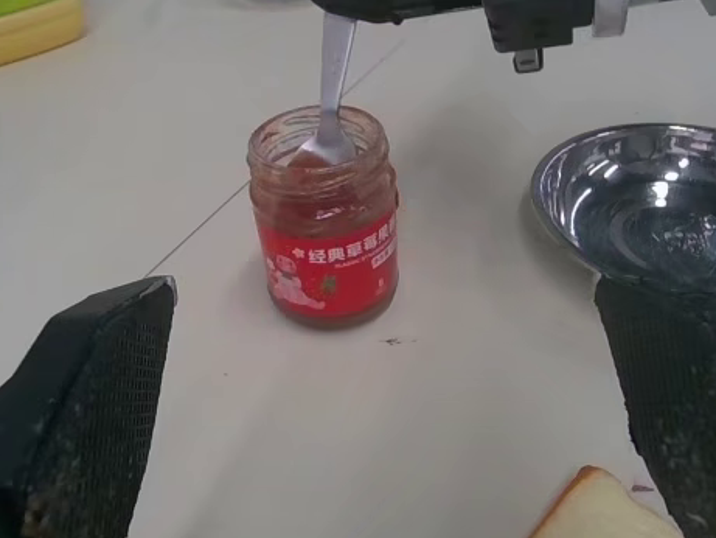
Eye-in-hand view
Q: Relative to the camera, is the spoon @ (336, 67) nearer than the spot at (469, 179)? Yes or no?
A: yes
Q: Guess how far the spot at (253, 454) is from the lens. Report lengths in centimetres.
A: 22.3 centimetres
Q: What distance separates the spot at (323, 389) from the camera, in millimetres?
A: 244 millimetres
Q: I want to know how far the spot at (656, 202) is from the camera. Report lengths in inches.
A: 11.9 inches
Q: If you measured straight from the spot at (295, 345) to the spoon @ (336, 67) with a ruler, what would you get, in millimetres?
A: 115 millimetres
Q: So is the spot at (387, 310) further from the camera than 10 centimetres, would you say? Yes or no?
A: yes
